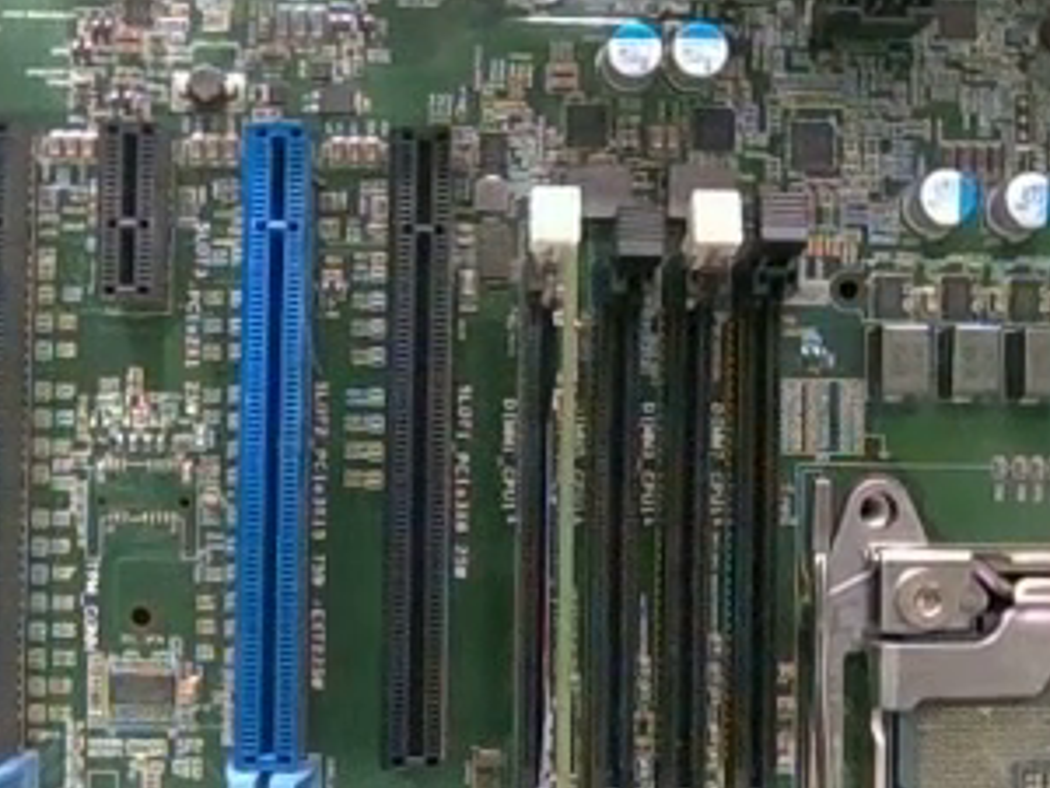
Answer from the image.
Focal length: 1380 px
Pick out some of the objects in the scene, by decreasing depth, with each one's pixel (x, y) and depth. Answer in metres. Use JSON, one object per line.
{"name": "black RAM slot", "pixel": [421, 281], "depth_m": 0.200}
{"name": "cylindrical capacitor", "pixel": [939, 204], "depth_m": 0.198}
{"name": "cylindrical capacitor", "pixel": [631, 57], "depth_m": 0.197}

